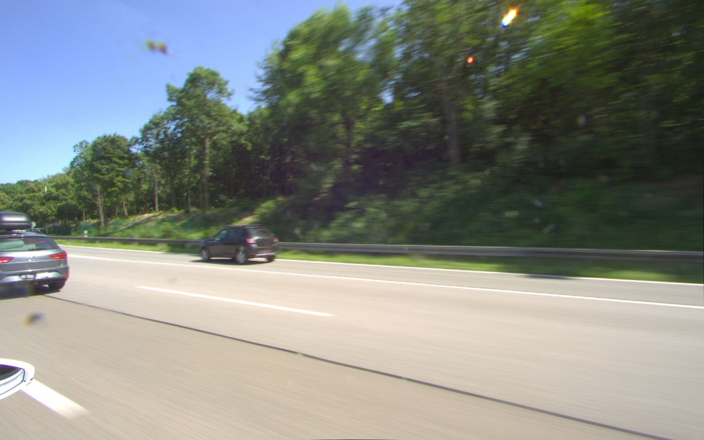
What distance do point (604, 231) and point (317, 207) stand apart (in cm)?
1727

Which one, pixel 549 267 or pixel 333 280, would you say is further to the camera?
pixel 549 267

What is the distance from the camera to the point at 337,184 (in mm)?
21719

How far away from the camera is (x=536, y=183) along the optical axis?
719 inches

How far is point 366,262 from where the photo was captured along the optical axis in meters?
15.1

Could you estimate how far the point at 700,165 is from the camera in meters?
15.5

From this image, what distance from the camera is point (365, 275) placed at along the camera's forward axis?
11.7m

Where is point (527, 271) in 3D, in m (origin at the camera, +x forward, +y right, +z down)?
(11.73, 5.72, 1.42)

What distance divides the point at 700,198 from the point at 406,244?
1198 cm

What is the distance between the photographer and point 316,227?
22056 mm

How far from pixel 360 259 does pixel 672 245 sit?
11212mm

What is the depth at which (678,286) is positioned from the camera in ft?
30.5

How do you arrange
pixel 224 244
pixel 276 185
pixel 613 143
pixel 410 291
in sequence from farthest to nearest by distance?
pixel 276 185, pixel 613 143, pixel 224 244, pixel 410 291

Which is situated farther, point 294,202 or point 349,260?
point 294,202

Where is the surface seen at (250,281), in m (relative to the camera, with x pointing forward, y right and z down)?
(10.61, -3.01, 1.55)

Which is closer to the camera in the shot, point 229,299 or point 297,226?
point 229,299

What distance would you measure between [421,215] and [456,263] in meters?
4.37

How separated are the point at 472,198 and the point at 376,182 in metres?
6.94

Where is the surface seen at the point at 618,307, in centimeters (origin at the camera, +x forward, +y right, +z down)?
(686, 508, 148)

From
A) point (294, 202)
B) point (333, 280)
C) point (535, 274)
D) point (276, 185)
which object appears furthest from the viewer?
point (276, 185)

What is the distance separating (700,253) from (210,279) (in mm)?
15974

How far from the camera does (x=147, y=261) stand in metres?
17.3

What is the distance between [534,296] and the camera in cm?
807
